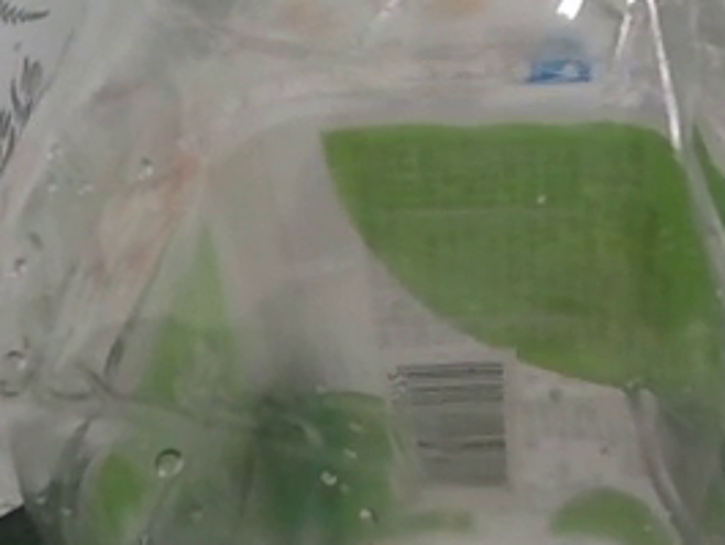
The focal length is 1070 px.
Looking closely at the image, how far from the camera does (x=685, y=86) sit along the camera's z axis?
1.107 feet

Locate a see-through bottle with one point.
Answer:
(436, 267)

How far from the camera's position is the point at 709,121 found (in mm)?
334

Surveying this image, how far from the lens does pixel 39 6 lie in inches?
17.14

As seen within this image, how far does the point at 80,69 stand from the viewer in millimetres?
404

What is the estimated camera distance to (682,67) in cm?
33.9

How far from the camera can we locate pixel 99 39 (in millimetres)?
402

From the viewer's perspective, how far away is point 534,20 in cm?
33.8

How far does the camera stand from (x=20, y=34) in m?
0.437
